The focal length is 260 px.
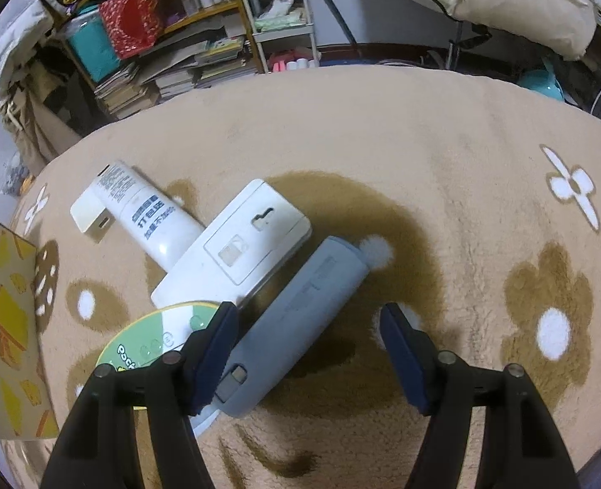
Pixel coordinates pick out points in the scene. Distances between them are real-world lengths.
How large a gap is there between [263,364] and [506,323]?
141 millimetres

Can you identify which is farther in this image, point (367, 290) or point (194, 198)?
point (194, 198)

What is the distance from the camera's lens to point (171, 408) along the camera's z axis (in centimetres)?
5.3

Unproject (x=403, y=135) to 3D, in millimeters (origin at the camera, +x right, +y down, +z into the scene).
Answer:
(81, -86, 178)

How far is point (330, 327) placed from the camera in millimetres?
134

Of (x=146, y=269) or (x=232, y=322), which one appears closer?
(x=232, y=322)

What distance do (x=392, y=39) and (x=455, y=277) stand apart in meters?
1.230

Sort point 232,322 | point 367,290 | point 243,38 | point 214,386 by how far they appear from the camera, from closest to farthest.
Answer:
point 214,386 < point 232,322 < point 367,290 < point 243,38

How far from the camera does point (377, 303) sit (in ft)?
0.437

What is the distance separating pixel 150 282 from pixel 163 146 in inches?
5.69

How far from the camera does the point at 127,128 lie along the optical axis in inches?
10.37

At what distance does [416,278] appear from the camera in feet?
0.435

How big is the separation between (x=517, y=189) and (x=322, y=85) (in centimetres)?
20.6

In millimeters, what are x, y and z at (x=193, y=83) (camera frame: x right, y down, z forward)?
(-419, -616, 786)

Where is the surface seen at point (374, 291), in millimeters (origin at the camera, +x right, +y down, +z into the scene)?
(41, 26, 136)

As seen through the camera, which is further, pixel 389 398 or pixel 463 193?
pixel 463 193

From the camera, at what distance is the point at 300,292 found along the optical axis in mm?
122

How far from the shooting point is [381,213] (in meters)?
0.150

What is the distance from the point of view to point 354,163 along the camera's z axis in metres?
0.171

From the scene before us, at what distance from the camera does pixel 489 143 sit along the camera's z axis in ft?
0.542

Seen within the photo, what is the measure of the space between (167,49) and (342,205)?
40.45 inches

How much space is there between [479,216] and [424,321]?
0.080 m

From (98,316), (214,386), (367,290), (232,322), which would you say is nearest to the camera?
(214,386)
